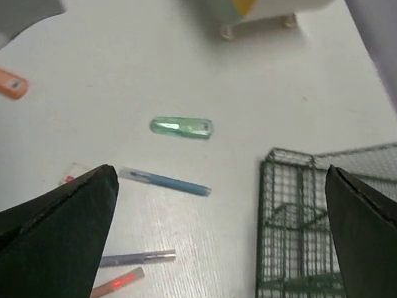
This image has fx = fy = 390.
The separation between the fingertips and the blue pen at (165, 182) measures 37.7 cm.
To line the gripper up with the green cap at (182, 127), it needs to move 7.3 cm to the left.
The camera sees the green cap at (182, 127) at a depth of 55.2 cm.
